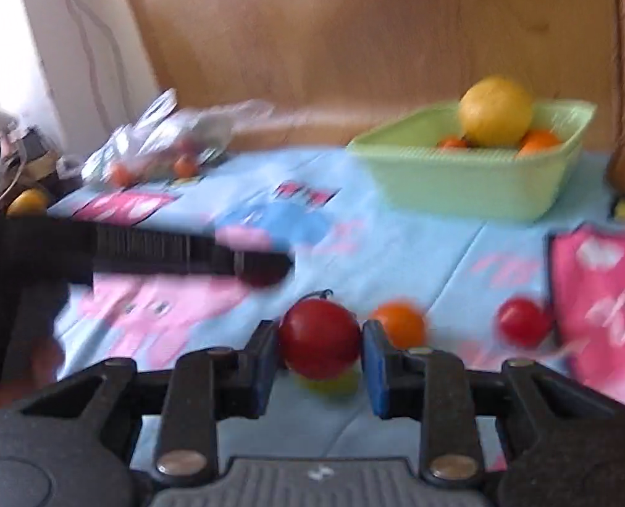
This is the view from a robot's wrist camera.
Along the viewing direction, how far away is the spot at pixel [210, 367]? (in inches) About 3.4 in.
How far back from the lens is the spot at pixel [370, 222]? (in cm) That's 35.0 cm.
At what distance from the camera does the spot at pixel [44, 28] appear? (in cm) About 72.4 cm.
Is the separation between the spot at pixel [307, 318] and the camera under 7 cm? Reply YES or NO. NO.
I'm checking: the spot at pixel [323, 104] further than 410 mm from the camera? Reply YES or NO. YES.
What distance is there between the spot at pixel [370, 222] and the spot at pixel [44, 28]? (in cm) Best guess: 80.7 cm.
